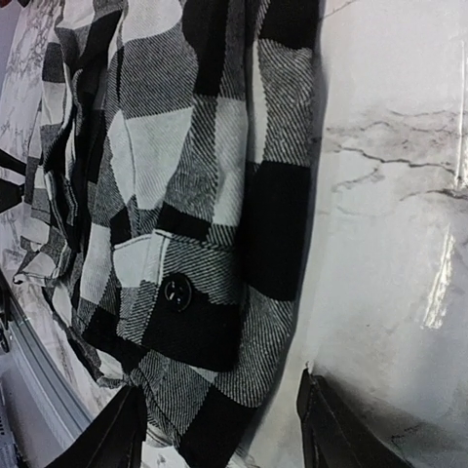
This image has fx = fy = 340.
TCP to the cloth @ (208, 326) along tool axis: 0.7 in
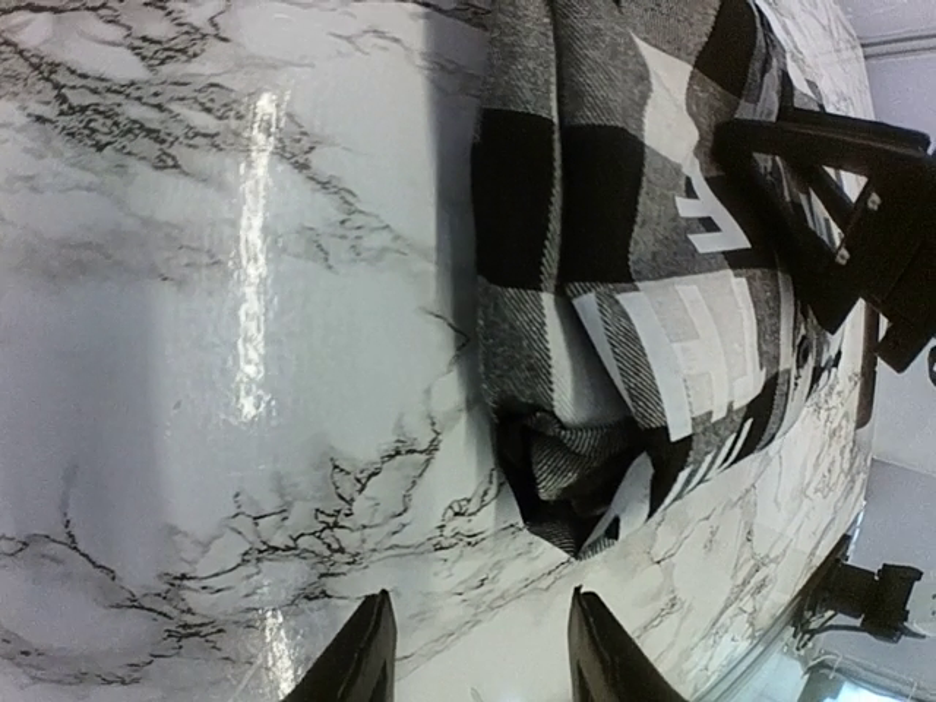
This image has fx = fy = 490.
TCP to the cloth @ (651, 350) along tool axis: 1.4 in
